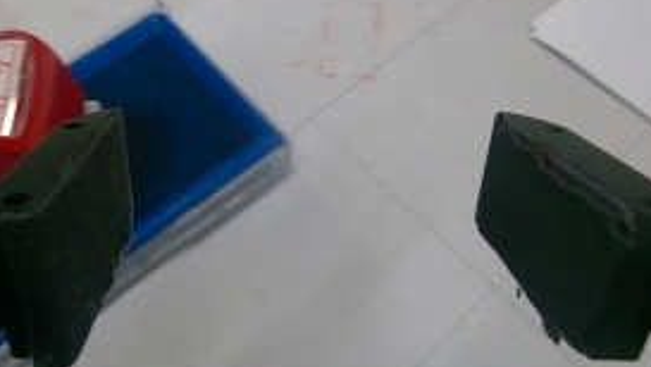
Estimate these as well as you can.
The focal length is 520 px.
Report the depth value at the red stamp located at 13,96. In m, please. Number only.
0.127
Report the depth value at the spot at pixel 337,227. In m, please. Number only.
0.189
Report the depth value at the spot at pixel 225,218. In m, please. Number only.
0.188
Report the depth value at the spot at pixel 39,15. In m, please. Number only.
0.231
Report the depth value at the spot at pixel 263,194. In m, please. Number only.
0.193
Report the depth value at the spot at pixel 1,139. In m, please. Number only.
0.122
